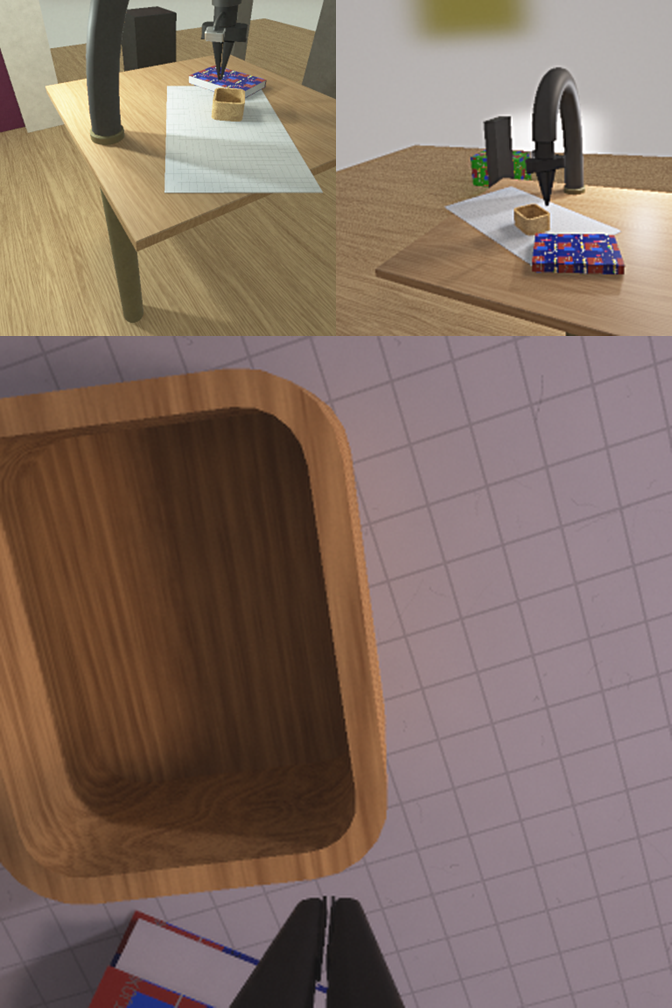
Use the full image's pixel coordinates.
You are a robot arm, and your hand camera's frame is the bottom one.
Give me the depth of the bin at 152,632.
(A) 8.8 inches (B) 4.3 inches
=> A
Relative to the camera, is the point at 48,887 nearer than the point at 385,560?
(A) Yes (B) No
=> A
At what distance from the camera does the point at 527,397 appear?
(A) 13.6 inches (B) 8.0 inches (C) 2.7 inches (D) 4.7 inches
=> B
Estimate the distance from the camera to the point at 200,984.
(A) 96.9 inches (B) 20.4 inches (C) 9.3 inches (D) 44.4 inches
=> C
